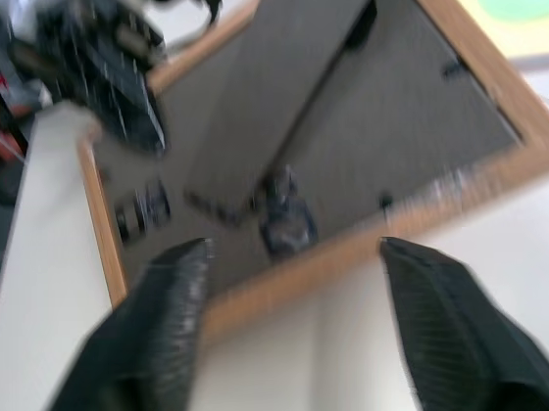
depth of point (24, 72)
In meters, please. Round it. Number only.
0.18
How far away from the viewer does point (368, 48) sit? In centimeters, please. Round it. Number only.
13
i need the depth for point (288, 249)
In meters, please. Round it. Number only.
0.12
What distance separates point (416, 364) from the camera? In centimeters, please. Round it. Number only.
8
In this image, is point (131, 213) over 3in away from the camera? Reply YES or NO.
YES.
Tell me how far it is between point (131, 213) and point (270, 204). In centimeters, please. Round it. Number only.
7
